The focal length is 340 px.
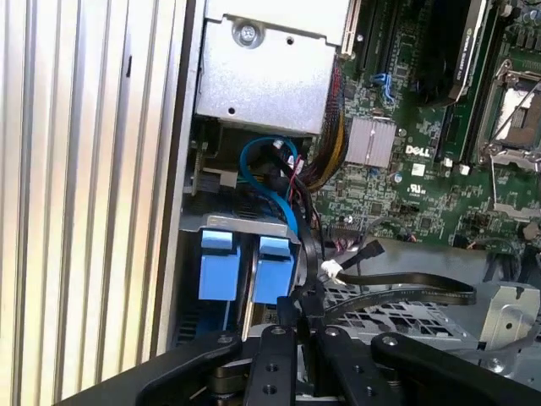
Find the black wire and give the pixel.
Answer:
(406, 278)

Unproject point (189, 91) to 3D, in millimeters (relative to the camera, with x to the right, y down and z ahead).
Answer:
(-37, -52, 151)

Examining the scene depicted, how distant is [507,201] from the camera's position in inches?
13.94

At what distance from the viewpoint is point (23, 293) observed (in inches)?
12.81

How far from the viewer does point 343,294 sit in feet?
1.117

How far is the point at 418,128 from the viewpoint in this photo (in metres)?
0.324

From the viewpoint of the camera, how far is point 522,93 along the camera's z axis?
329mm

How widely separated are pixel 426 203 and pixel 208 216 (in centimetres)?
25.3

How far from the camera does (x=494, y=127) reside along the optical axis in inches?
13.10

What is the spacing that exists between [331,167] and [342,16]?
11.2cm

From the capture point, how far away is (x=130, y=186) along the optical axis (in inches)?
12.64

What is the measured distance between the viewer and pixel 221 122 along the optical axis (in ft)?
0.584

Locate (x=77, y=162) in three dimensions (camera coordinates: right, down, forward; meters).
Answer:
(-0.181, -0.041, 0.310)

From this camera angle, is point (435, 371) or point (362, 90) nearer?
point (435, 371)

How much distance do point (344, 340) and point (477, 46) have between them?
9.66 inches

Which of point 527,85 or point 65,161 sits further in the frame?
point 527,85

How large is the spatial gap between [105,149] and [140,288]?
143 mm

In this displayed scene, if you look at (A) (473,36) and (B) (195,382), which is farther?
(A) (473,36)
